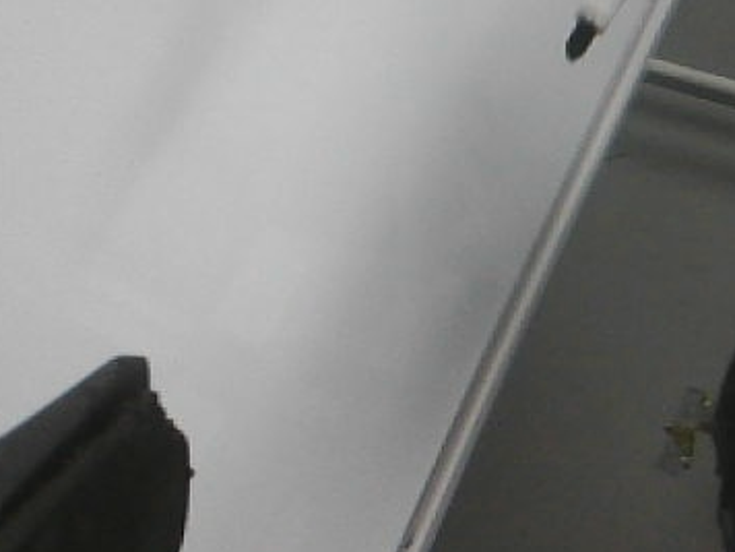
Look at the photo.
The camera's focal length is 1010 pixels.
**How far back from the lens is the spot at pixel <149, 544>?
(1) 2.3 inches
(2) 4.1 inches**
2

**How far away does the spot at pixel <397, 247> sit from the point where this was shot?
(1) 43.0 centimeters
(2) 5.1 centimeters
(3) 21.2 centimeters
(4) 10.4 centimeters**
1

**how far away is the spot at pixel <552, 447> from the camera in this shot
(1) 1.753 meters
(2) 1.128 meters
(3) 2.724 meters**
2

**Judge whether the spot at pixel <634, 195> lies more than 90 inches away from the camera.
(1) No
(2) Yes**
1

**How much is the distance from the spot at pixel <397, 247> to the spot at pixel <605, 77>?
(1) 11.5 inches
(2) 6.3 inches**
2

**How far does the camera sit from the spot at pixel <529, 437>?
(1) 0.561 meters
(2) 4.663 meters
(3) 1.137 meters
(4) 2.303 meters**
3

